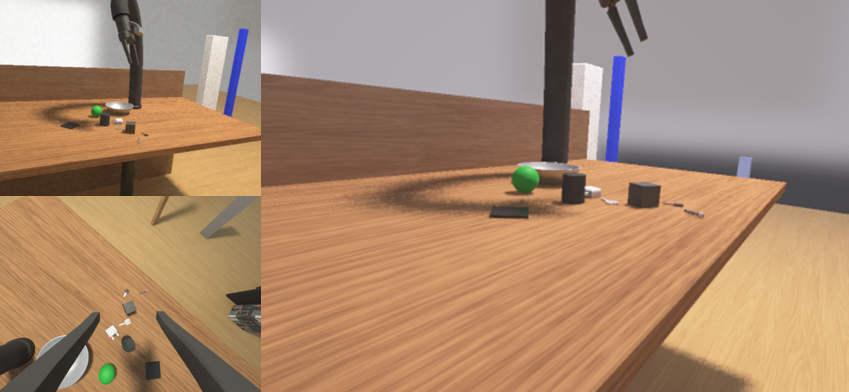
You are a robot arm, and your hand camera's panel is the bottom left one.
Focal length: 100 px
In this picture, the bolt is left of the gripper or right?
right
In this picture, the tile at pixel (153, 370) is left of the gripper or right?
right
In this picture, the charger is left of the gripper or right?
left
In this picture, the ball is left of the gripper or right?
left
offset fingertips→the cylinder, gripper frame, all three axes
left: 0.2 cm; down: 19.6 cm; forward: 17.1 cm
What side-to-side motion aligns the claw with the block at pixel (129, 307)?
right: 0.5 cm
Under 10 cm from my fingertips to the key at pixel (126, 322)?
nope
